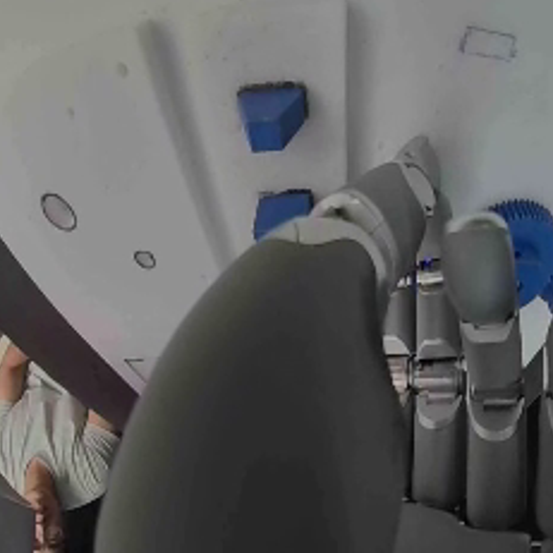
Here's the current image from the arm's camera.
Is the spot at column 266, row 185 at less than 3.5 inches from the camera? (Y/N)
N.
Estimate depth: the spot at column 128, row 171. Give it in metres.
It's about 0.135 metres away.
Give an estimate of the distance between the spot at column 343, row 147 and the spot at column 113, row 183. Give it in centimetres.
I'd say 10.1 centimetres.
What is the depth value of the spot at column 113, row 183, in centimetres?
It's about 14.0 centimetres away.
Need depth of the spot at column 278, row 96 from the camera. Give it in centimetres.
The camera is 10.1 centimetres from the spot at column 278, row 96.
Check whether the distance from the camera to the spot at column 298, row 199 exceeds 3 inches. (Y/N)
Y.
